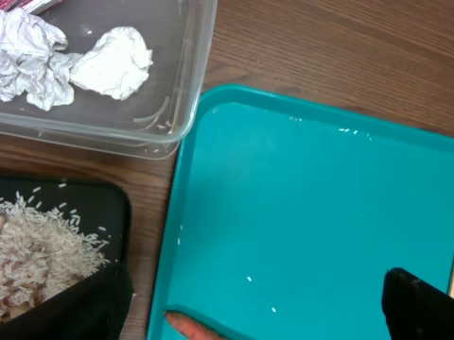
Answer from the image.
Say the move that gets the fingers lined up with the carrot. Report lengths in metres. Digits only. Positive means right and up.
[-0.070, -0.187]
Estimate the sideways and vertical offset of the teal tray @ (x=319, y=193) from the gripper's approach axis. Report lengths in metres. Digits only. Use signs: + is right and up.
[0.066, -0.097]
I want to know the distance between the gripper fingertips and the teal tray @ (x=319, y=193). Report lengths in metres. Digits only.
0.250
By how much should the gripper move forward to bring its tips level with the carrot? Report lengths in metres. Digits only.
0.125
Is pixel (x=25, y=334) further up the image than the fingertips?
no
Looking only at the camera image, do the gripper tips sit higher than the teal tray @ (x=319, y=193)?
no
